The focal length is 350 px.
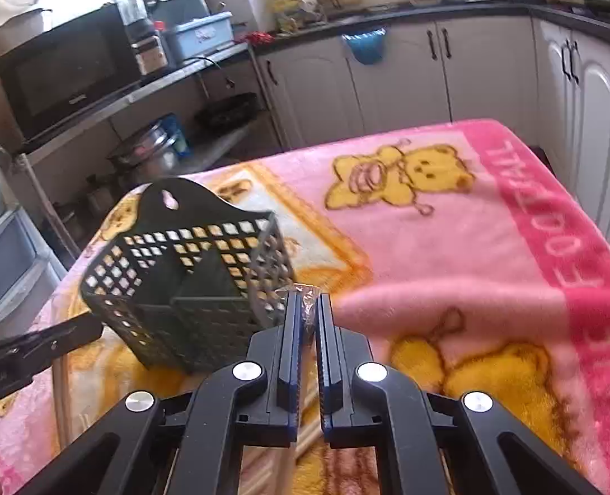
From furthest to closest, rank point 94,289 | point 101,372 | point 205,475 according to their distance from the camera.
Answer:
point 101,372 > point 94,289 > point 205,475

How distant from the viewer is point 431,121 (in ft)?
4.49

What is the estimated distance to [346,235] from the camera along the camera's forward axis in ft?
1.29

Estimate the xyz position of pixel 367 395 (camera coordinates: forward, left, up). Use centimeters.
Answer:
(7.5, -1.5, -3.5)

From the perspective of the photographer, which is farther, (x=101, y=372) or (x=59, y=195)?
(x=59, y=195)

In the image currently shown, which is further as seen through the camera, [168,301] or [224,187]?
[224,187]

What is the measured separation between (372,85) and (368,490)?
1.48 meters

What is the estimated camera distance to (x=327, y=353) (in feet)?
0.30

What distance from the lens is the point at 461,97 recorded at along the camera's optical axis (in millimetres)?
1237

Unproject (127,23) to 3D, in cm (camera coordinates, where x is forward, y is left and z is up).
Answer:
(89.2, 62.9, 76.6)

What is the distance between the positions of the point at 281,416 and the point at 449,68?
1.47 m

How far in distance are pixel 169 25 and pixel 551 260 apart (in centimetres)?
167.9

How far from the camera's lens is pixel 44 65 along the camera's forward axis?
23.44 inches

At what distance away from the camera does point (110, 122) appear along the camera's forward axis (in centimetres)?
118.6

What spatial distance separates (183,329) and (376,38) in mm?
1288

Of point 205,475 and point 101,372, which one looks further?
point 101,372

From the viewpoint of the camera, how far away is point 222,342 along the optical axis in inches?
9.63

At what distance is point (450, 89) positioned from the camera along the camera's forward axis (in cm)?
123.1

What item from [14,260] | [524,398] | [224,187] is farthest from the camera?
[14,260]

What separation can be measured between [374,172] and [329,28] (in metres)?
1.10

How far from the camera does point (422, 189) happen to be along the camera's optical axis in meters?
0.42

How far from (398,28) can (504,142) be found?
0.99 metres

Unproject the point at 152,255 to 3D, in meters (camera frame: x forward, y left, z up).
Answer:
(0.304, 0.144, -0.009)
